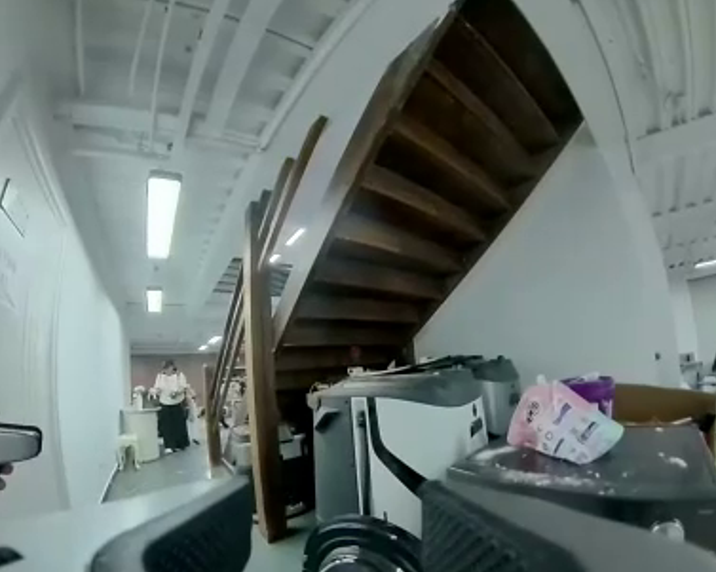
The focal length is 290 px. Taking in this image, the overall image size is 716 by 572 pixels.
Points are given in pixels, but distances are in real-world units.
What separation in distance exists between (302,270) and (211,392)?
2496mm

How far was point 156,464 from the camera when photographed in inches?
110.06

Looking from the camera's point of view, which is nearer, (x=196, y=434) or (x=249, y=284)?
(x=249, y=284)

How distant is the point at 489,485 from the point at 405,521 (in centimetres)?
45.4

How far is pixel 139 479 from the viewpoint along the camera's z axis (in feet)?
7.289

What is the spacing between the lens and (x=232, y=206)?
7.148 feet

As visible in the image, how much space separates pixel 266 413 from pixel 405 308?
130.6cm

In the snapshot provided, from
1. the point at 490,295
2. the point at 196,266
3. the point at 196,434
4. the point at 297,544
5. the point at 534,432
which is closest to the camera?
the point at 534,432

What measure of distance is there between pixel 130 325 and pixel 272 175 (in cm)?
404.4

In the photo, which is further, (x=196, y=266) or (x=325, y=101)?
(x=196, y=266)

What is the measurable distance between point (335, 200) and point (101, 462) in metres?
3.247

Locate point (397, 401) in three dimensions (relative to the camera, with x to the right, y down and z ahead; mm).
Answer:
(138, 383, 899)

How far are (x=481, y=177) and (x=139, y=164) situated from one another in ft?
7.546

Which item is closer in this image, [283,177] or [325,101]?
[325,101]

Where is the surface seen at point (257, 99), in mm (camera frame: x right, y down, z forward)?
(-535, -1061, 1461)

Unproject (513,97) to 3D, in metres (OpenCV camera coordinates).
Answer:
(0.801, -0.997, 1.316)

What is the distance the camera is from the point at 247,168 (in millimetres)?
1885

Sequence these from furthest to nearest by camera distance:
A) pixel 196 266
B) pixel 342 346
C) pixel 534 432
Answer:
1. pixel 196 266
2. pixel 342 346
3. pixel 534 432

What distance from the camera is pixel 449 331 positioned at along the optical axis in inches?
85.19

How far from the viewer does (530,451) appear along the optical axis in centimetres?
61.2

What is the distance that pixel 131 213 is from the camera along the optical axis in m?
2.219

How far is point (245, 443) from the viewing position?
5.668 feet

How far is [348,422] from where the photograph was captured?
38.90 inches
